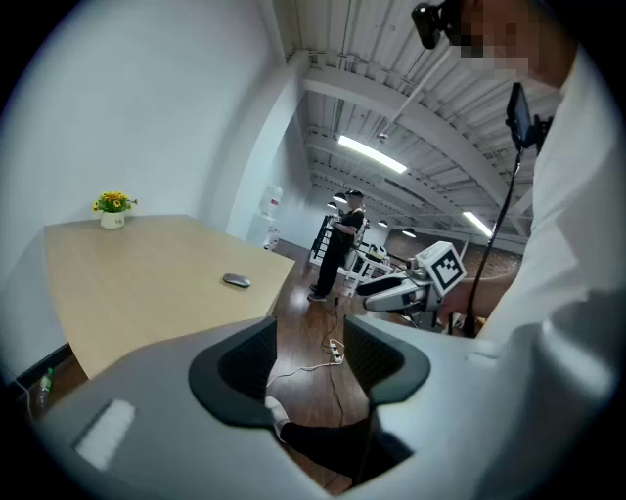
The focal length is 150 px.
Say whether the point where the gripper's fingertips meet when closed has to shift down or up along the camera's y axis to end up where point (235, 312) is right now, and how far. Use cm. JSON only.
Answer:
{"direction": "down", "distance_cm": 13.5}

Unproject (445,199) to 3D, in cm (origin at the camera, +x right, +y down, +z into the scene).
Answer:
(335.3, -126.0, 294.1)

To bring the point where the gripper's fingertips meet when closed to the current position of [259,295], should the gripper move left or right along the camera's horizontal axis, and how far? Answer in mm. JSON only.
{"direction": "left", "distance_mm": 208}

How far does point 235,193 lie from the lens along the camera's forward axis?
1226 mm

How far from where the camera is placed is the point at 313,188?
14.657ft

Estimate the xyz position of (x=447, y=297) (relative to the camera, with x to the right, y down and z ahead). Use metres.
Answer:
(0.244, 0.089, 0.209)

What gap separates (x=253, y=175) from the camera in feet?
4.49

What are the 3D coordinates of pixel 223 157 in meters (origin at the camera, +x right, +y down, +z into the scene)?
(-0.838, -0.845, 1.113)

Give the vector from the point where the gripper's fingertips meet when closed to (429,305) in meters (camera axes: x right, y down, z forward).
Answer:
(0.180, 0.039, 0.087)

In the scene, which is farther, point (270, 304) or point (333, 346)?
point (333, 346)

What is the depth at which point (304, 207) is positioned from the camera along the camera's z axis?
15.475ft

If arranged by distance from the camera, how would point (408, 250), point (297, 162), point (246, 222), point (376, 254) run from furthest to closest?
point (408, 250) > point (297, 162) > point (376, 254) > point (246, 222)

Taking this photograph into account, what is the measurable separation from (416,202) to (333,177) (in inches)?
104.42

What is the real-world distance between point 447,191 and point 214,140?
428.0 cm

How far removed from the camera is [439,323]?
215 mm

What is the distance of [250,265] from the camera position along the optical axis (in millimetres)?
696

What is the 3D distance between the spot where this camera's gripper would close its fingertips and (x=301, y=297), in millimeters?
1993

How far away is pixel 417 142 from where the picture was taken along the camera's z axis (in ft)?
6.13

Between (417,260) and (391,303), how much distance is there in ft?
0.35

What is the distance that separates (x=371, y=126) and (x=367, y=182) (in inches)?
88.18

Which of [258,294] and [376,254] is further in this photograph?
[376,254]

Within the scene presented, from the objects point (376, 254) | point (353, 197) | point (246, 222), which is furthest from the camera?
point (376, 254)

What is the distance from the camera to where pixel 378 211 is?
446.6 cm

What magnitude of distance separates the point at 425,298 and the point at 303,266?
3.06 m

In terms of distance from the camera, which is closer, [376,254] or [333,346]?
[333,346]

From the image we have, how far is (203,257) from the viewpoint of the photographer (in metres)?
0.57

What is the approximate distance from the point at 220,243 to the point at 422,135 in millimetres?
2455
